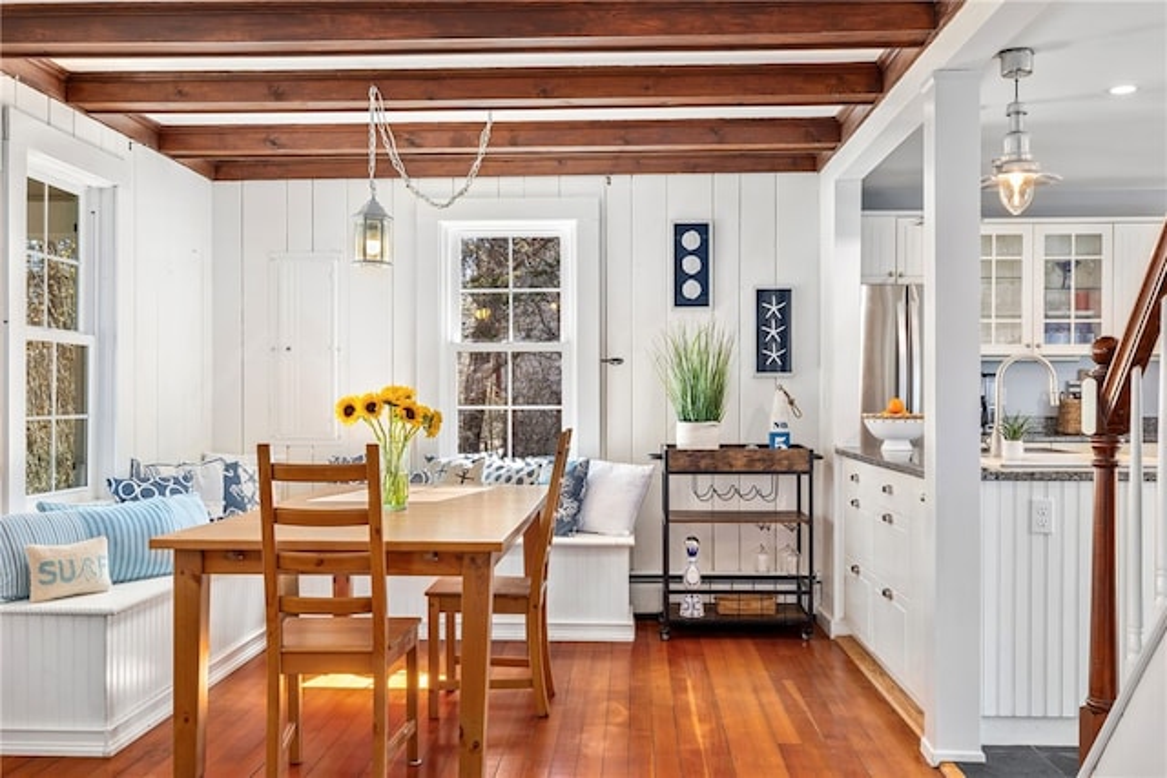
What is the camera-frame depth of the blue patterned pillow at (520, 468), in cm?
518.0
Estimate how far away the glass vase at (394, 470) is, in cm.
353.5
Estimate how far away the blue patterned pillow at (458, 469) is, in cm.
519.1
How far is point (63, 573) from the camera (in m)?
3.467
